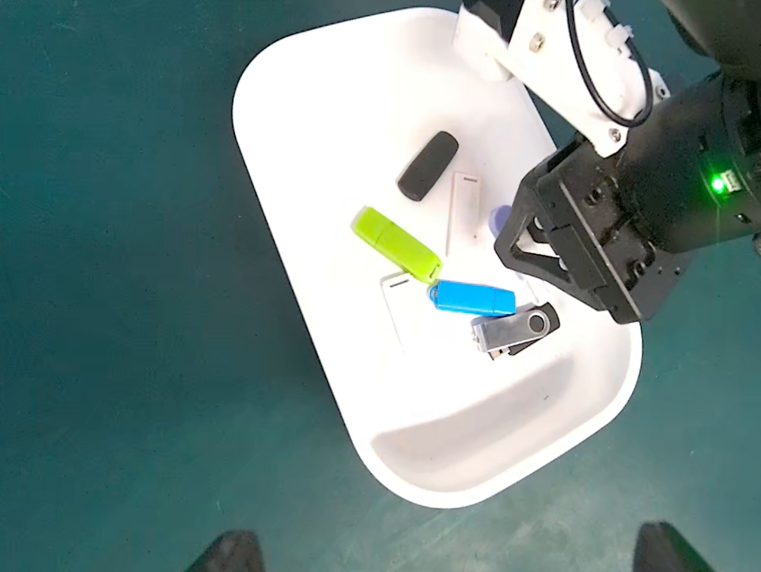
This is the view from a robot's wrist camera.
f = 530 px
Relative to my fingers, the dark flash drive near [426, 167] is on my left.
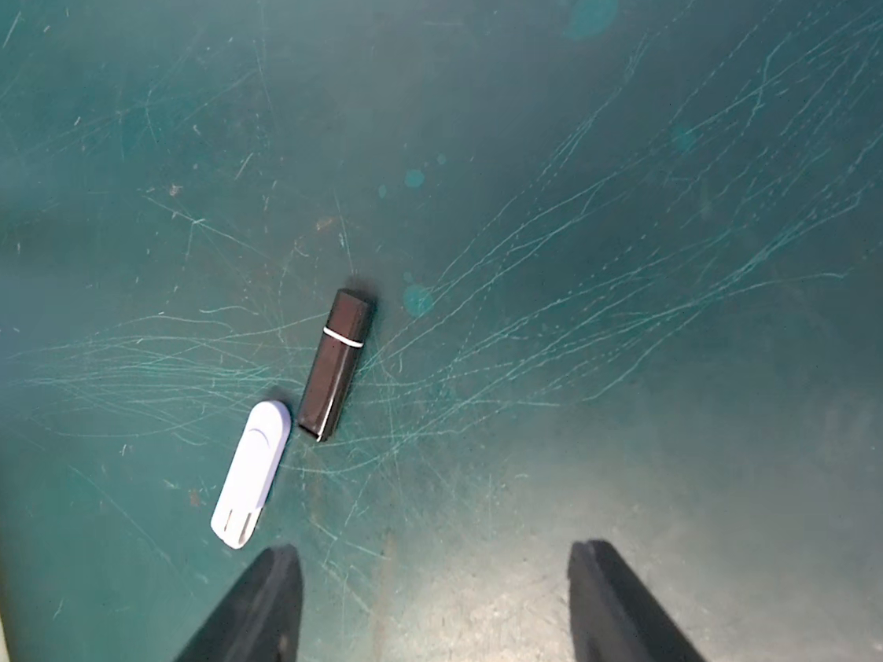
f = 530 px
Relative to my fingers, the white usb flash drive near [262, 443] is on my left.
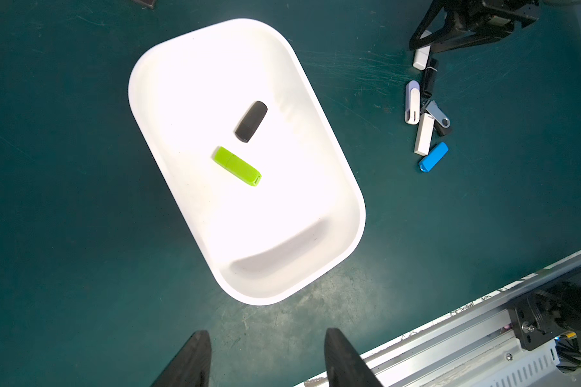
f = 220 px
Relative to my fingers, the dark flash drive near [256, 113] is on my left.
